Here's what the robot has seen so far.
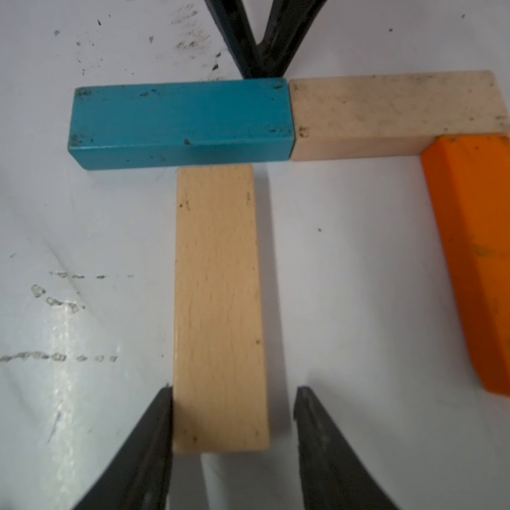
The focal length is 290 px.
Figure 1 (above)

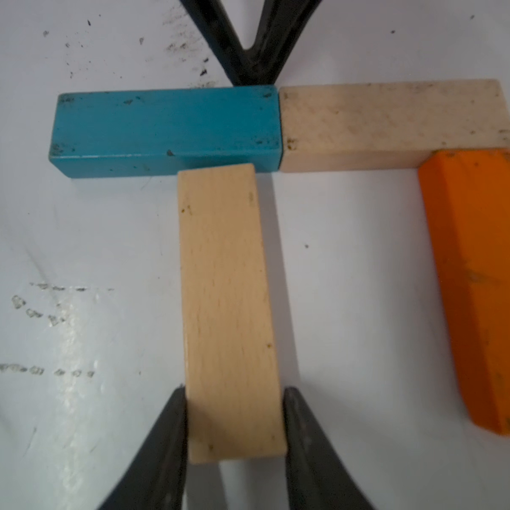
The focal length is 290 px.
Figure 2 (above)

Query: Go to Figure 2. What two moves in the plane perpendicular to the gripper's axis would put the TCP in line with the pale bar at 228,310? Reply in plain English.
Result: It needs 2 mm left and 29 mm up.
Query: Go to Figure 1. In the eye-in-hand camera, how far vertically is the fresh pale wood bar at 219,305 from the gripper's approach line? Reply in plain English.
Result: Moving 28 mm up aligns it.
